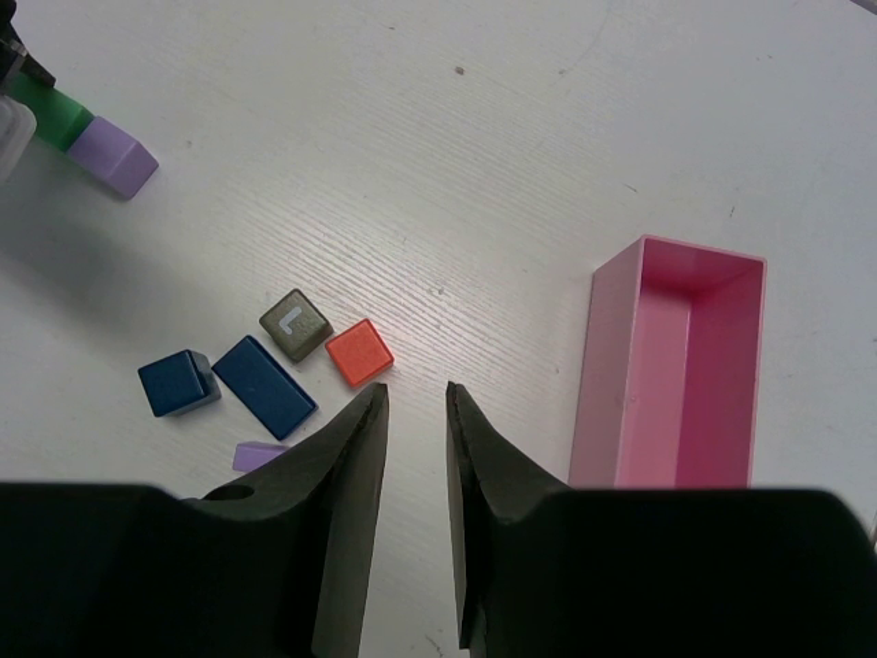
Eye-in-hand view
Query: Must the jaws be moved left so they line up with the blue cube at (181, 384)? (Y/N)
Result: Y
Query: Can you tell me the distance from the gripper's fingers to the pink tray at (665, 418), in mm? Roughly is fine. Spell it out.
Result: two hundred fifty-three millimetres
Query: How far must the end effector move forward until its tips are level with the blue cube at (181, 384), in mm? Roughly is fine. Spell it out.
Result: eighty-four millimetres
